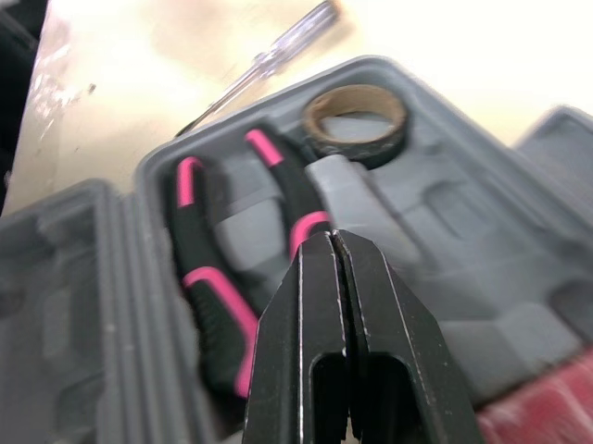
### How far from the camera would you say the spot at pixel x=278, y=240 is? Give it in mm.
130 mm

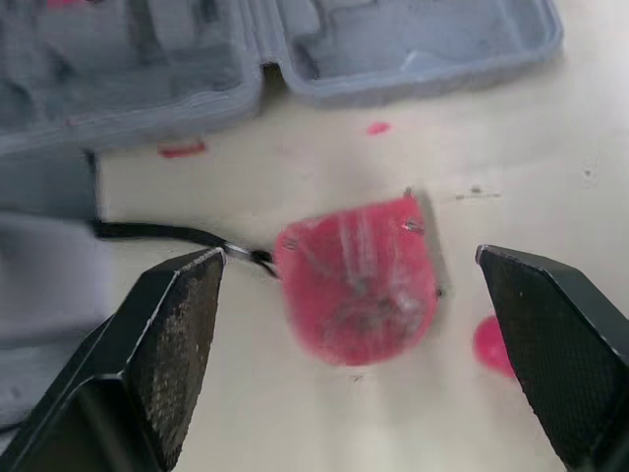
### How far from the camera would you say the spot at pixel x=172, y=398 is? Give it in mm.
66 mm

